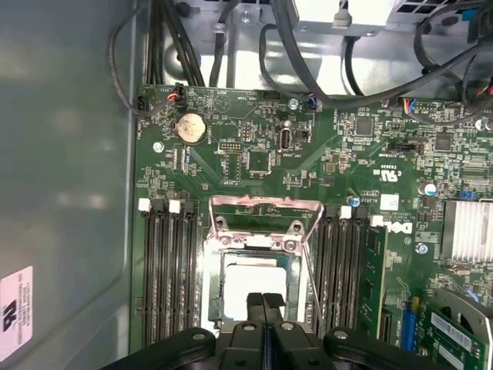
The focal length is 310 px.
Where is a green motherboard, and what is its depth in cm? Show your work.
Pixel: (384, 173)
Endpoints: (134, 218), (444, 225)
Size in the image = √((444 - 134)² + (225 - 218)²) = 310 px
Actual size ≈ 22.7 cm
Depth = focal length × actual size / size in the image = 310 × 22.7 / 310 = 22.7 cm
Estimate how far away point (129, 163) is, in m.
0.21
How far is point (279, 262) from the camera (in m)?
0.22
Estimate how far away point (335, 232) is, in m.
0.22
